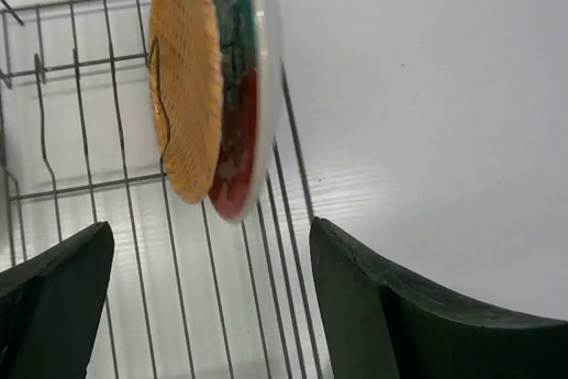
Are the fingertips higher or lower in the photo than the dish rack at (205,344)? higher
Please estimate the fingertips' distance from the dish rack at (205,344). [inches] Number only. 9.6
